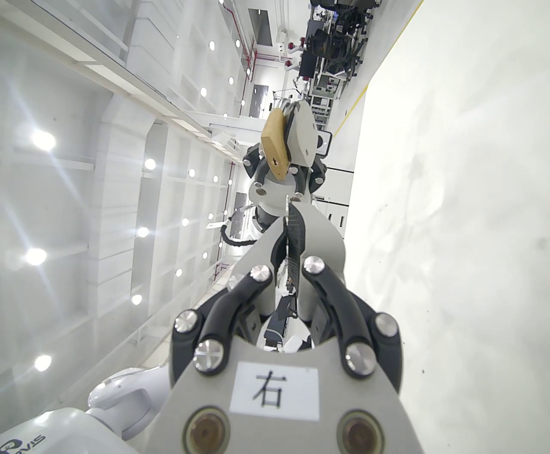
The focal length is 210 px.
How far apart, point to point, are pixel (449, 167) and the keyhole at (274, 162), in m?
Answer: Just about 0.200 m.
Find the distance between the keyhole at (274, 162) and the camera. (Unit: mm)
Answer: The depth is 167 mm.
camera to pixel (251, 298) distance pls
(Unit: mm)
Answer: Looks like 77 mm.
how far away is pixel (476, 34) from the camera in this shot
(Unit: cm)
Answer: I'd estimate 18.9 cm.
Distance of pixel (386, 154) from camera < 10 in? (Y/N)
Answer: N
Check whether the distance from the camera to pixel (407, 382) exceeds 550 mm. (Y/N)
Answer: N
